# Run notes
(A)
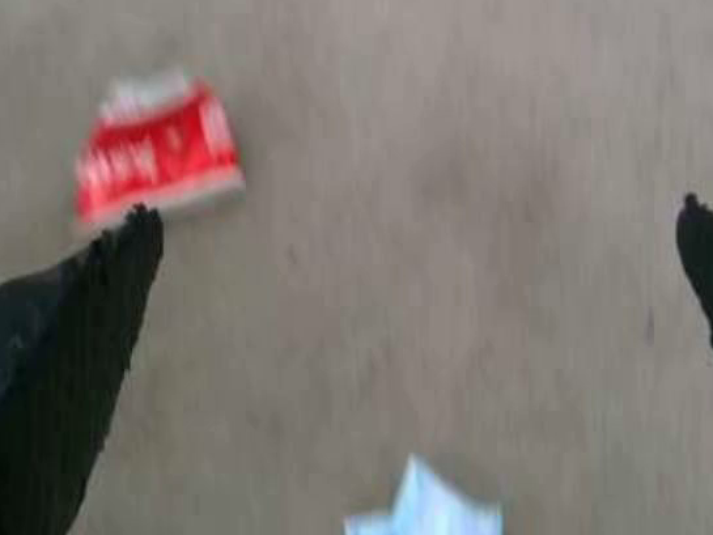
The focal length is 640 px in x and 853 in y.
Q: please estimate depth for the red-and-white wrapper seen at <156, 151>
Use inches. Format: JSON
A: {"answer_in": 24.1}
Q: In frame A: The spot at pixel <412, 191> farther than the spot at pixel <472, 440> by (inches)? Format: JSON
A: {"answer_in": 4.6}
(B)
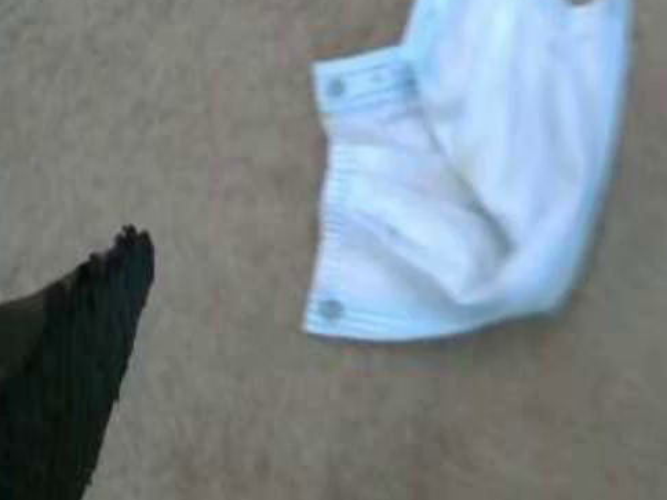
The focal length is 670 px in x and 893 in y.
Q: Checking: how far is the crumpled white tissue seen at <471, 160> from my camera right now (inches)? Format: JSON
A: {"answer_in": 8.7}
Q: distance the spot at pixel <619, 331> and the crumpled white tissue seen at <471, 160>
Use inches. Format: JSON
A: {"answer_in": 2.5}
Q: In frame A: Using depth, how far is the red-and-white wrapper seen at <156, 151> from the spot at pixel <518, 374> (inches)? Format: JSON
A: {"answer_in": 14.5}
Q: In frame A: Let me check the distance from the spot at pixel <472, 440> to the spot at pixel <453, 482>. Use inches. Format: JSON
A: {"answer_in": 1.2}
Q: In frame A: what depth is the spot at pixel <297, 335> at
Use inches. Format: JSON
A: {"answer_in": 21.8}
